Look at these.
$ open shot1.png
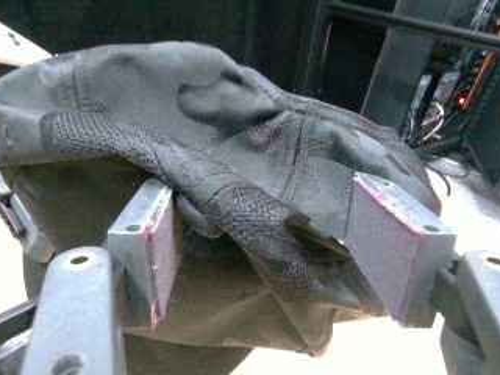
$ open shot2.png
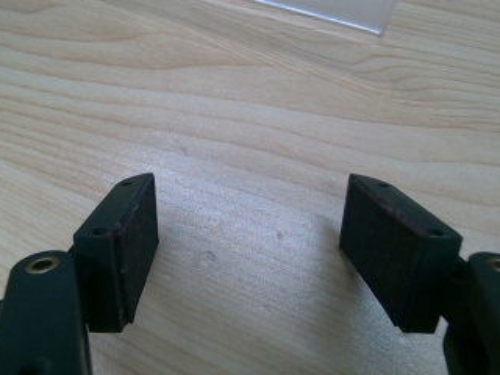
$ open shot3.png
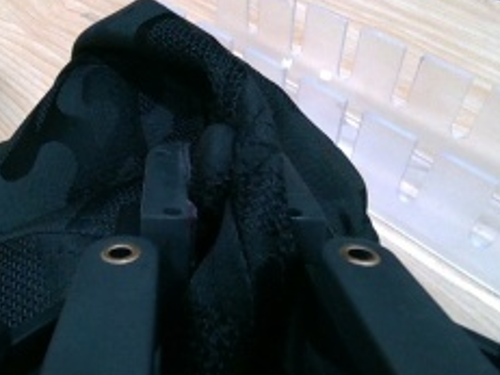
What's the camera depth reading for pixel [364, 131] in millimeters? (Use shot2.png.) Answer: Approximately 130 mm.
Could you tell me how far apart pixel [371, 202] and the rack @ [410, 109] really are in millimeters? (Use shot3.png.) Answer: I'd say 70 mm.
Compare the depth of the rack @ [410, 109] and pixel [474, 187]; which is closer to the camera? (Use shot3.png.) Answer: The nearer one is pixel [474, 187].
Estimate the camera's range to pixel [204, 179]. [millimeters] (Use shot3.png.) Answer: Close to 94 mm.
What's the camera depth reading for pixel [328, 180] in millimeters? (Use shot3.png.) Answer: Roughly 116 mm from the viewpoint.
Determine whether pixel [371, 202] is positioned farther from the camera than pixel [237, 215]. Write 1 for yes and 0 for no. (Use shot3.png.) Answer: 1
